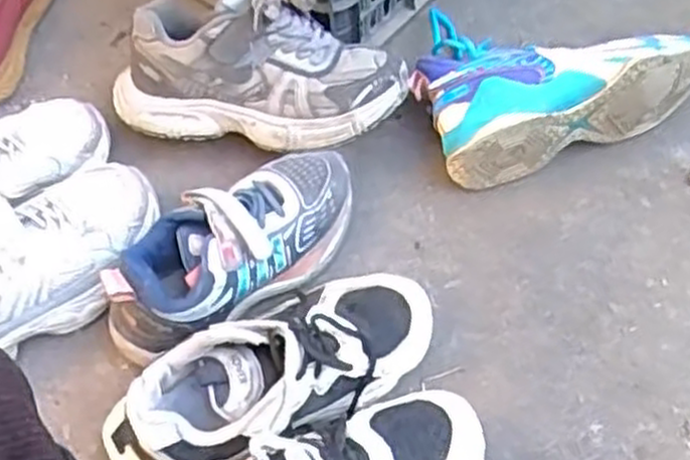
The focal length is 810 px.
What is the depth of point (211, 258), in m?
0.589
